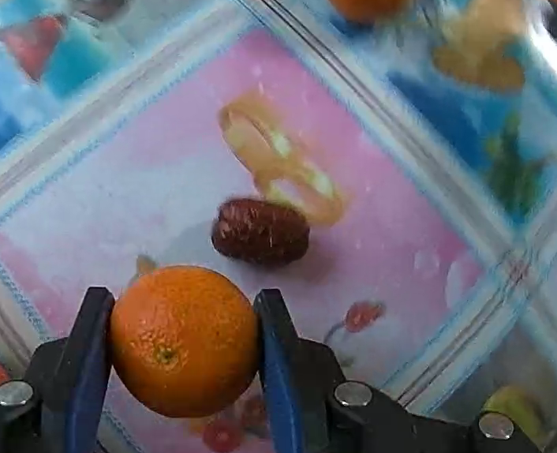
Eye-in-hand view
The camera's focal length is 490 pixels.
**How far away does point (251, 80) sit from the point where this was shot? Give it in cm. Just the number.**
15.9

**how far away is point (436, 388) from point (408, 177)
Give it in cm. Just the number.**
7.1

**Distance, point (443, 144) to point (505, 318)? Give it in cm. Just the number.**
6.5

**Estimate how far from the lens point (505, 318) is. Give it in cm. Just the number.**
15.6

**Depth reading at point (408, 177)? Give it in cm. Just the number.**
16.1

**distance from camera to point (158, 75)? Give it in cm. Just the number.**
15.5

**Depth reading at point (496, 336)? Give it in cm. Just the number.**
15.5

